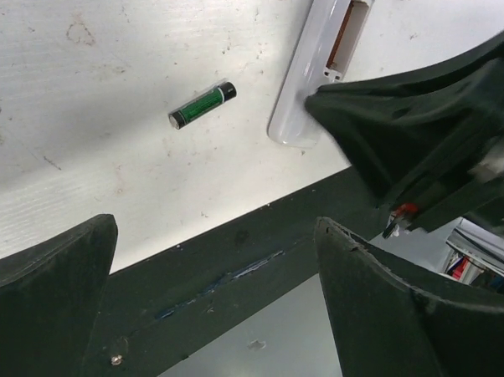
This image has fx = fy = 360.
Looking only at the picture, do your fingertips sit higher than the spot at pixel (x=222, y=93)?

no

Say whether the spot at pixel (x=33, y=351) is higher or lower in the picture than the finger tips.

lower

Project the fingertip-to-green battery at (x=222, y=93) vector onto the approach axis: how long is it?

0.094 metres

